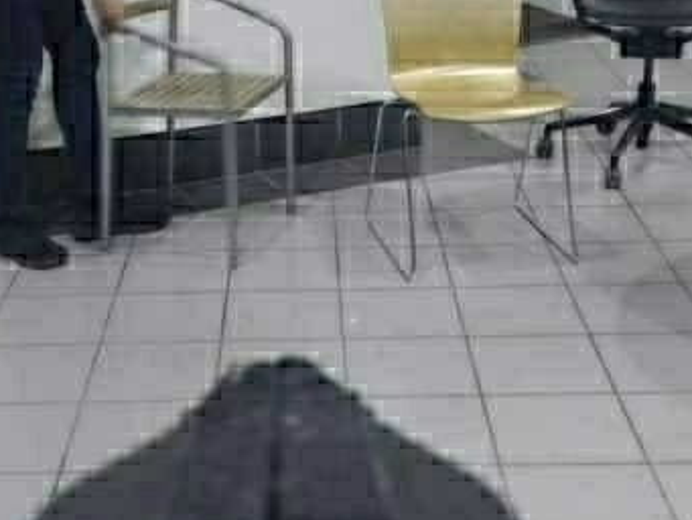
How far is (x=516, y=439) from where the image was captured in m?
2.373

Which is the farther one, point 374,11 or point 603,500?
point 374,11

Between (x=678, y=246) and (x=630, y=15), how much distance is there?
2.450 feet

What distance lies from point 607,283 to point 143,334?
1051 millimetres

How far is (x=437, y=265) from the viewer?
3.071 m

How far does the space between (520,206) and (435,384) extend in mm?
988

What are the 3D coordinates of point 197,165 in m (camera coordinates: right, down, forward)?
(-0.398, -0.254, 3.529)

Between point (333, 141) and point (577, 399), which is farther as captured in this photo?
point (333, 141)

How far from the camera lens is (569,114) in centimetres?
408.5

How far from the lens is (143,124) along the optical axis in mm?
3444

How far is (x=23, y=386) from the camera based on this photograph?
2570mm

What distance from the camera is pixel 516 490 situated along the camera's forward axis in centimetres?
222.6

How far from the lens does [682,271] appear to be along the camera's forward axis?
3.044 m

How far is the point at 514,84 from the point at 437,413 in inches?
41.59

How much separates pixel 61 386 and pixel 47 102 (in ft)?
3.305

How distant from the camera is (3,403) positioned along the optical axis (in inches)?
99.10

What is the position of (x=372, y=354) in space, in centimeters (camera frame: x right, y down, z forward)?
(5.4, 19.4, 267.2)

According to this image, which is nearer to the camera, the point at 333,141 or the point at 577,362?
the point at 577,362

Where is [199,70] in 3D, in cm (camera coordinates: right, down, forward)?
(-37.9, -49.3, 341.3)

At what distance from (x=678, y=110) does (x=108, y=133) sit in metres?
1.693

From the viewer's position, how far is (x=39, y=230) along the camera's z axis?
3.134 metres
